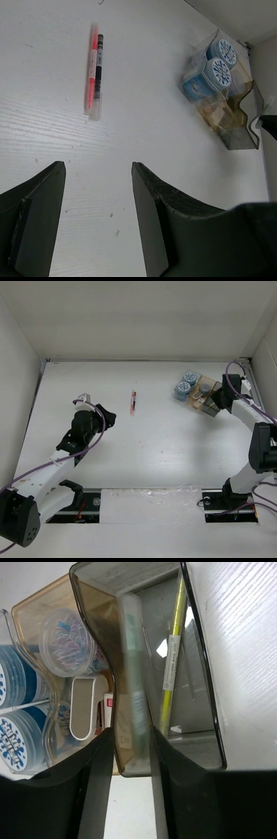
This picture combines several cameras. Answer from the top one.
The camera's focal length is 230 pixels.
The gap between the jaw tips and the dark stick at x=99, y=64 is about 23.9cm.
